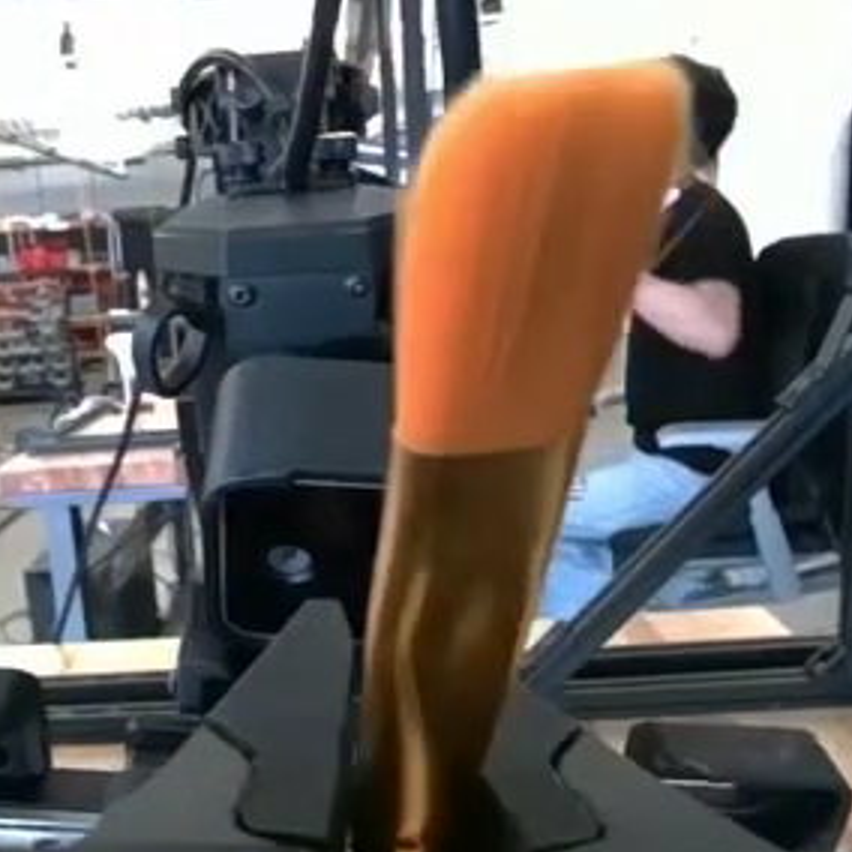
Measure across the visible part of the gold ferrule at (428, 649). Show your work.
True size ≈ 1.1 cm
Edges: (367, 632), (512, 673)
Size in pixels = √((512 − 367)² + (673 − 632)²) = 151 px
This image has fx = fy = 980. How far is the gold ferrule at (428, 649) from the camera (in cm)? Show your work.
Depth = focal length × true size ÷ size in pixels = 980 × 1.1 ÷ 151 = 7.1 cm
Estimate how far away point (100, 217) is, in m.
4.88
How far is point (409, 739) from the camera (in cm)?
7.2
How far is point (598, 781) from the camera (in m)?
0.07
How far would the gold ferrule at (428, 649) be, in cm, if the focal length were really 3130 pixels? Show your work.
Depth = focal length × true size ÷ size in pixels = 3130 × 1.1 ÷ 151 = 22.8 cm
